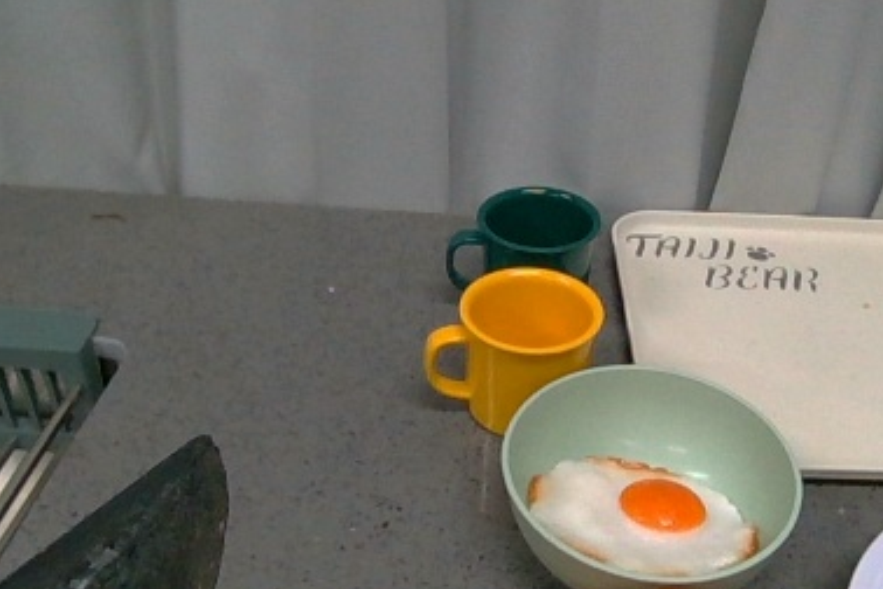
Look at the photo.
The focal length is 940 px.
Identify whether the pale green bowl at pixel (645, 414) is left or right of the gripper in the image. Right
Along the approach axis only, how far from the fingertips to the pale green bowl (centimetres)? Approx. 31.0 cm
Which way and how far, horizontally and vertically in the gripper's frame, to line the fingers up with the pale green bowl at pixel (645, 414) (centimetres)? 5.5 cm to the right, then 22.6 cm down
